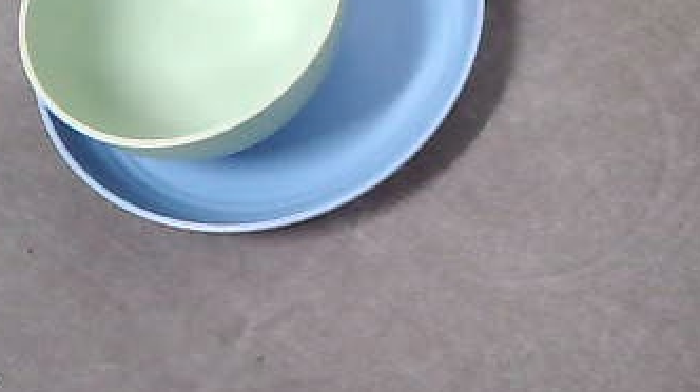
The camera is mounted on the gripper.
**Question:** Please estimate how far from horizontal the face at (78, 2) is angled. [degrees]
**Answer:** 68

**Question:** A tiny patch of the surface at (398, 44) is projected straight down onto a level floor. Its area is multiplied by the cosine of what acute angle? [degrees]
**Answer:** 3

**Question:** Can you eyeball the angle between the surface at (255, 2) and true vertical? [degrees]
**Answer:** 73

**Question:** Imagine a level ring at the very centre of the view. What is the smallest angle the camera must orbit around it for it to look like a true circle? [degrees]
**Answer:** 25

